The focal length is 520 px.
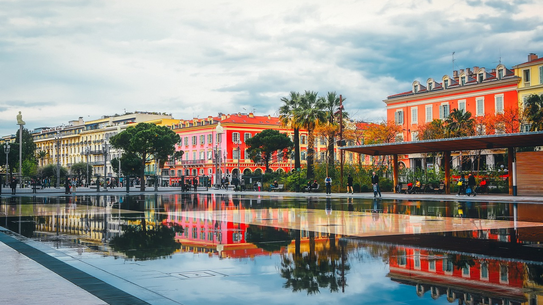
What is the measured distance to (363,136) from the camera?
65750 millimetres

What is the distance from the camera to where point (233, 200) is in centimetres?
3466

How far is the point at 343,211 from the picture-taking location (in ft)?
72.1

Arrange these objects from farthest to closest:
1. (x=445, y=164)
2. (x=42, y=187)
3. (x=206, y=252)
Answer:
(x=42, y=187) > (x=445, y=164) > (x=206, y=252)

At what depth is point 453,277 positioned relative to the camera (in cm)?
772

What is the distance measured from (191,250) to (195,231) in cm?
358

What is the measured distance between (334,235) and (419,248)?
2.97 m

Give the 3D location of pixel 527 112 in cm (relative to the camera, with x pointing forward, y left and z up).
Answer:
(5306, -2601, 410)

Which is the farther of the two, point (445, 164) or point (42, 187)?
point (42, 187)

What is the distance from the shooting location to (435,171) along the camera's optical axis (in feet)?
151

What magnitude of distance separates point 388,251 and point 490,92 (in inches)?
2415

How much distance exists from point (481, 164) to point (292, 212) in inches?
1963

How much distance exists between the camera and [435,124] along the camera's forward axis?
2489 inches

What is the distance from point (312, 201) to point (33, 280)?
25.8 meters

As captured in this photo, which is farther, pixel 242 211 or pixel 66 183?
pixel 66 183

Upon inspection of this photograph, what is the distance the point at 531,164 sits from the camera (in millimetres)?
34750

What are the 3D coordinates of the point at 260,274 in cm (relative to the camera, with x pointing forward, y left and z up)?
(813, 17, -191)

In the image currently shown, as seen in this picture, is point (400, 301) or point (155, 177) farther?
point (155, 177)

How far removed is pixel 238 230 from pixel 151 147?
155 feet

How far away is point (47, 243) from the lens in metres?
12.2

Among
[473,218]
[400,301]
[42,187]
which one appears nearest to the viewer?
[400,301]

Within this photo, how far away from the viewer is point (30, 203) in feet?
104

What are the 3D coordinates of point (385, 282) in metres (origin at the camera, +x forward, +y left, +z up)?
(7.48, -1.63, -1.87)
